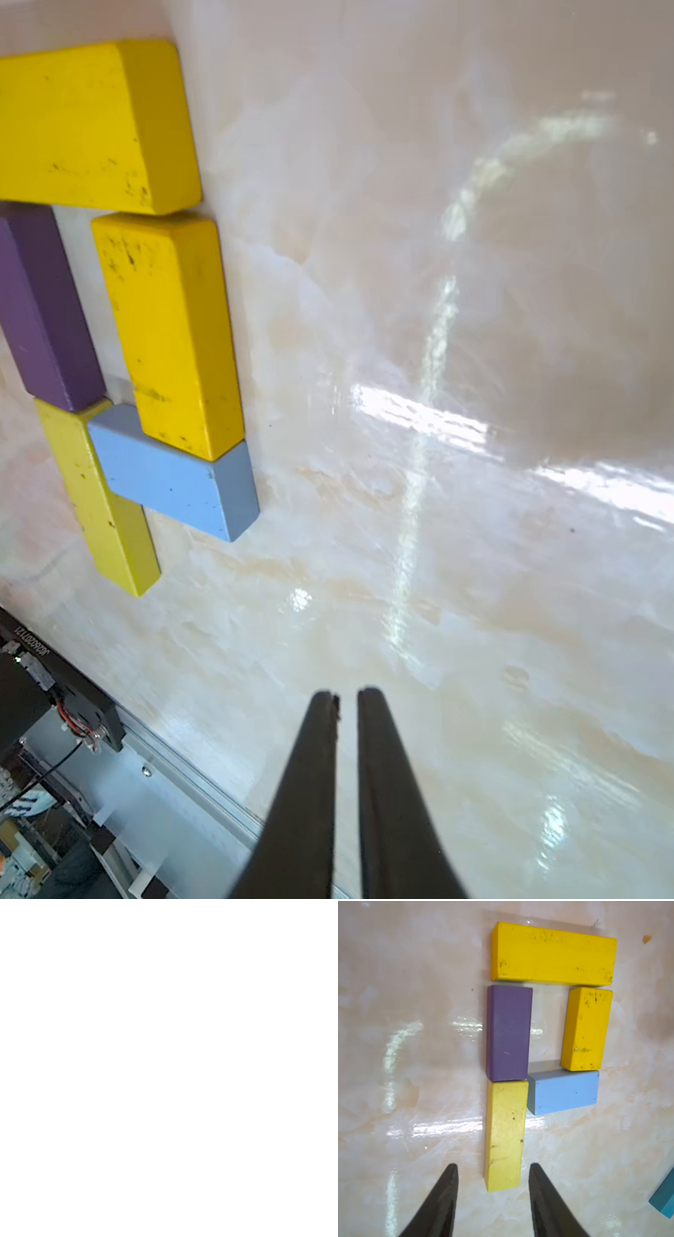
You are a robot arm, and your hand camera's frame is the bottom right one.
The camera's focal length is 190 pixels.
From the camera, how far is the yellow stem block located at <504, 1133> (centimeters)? 14.5 cm
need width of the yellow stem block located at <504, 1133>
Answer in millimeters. 31 mm
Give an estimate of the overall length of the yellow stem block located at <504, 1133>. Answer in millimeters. 88 mm
